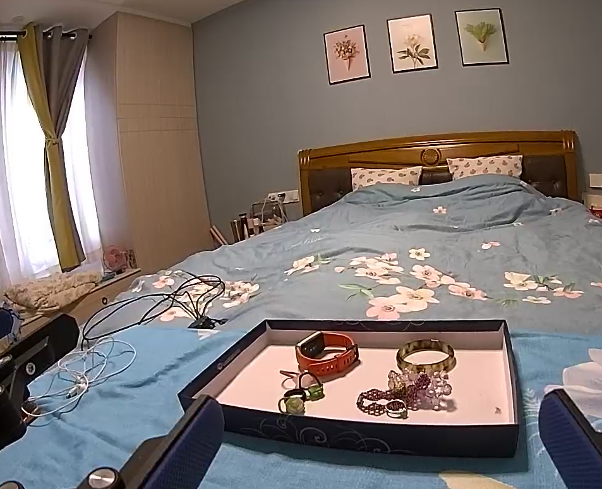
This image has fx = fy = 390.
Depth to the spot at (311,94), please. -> It's 262.5 cm away.
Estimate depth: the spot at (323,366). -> Maybe 38.4 cm.
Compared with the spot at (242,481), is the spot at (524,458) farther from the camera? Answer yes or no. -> no
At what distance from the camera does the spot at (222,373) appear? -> Its depth is about 40.2 cm.
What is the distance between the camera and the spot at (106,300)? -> The depth is 229.7 cm.
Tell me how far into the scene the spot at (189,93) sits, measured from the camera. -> I'd say 302.3 cm.
